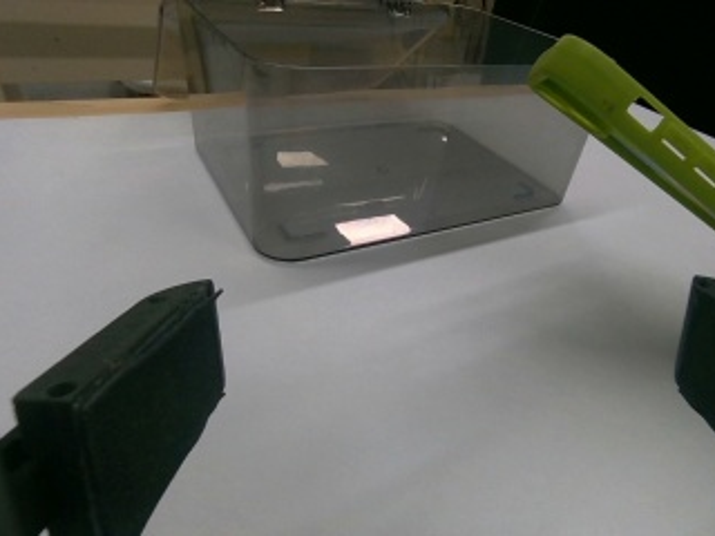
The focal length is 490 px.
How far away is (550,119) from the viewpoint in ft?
0.913

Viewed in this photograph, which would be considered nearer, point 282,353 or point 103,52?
point 282,353

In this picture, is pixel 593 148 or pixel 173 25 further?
pixel 593 148

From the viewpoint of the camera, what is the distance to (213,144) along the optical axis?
28.4 cm

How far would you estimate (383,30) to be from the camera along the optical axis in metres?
0.377

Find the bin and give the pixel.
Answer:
(372, 144)

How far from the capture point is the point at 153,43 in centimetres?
129.0

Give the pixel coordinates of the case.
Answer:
(707, 177)

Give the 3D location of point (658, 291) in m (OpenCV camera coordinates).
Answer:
(0.171, 0.013, 0.262)

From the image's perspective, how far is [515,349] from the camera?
216 mm

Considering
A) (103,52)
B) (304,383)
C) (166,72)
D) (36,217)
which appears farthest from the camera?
(103,52)

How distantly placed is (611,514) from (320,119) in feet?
0.613

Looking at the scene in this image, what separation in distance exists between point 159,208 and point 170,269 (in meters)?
0.059

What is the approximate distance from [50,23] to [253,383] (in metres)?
1.344

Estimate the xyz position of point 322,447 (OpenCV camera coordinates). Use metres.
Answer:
(-0.012, 0.063, 0.169)

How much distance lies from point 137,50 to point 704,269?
1388 mm

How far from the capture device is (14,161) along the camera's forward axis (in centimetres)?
31.1

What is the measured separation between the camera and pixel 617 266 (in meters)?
0.278

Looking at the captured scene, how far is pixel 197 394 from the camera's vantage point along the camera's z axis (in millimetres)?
79
